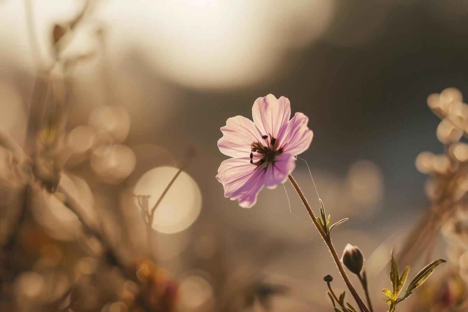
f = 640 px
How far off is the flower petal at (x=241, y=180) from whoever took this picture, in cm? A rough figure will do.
22
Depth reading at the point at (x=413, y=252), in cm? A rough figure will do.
23
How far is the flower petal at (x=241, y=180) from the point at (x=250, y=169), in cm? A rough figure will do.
1
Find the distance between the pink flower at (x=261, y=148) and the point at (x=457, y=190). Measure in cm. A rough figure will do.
7
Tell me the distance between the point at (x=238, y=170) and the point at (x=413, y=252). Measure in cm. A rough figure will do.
7
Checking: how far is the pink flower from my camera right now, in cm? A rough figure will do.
23
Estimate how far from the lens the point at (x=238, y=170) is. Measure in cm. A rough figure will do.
22
